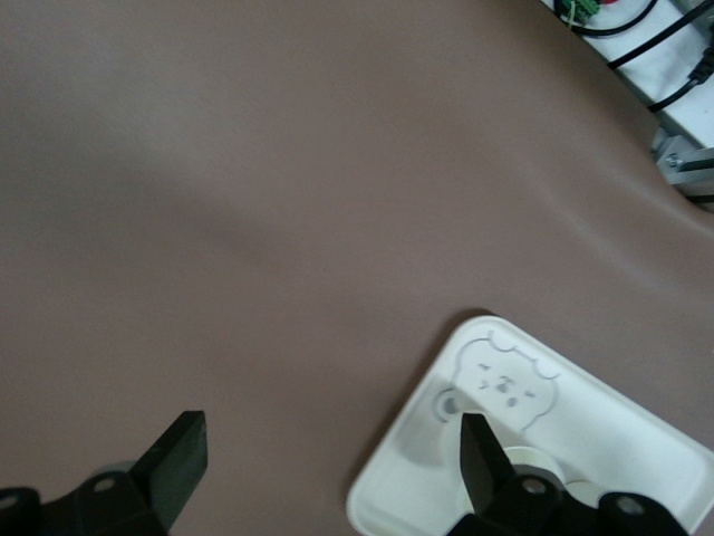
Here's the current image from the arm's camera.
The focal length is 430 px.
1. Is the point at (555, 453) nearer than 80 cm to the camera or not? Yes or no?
Yes
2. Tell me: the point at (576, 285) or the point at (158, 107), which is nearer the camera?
point at (158, 107)
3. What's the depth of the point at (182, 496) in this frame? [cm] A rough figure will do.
13
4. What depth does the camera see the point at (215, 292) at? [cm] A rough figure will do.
34
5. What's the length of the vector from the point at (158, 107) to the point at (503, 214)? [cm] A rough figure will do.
28
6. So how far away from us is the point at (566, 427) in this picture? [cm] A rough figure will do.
39
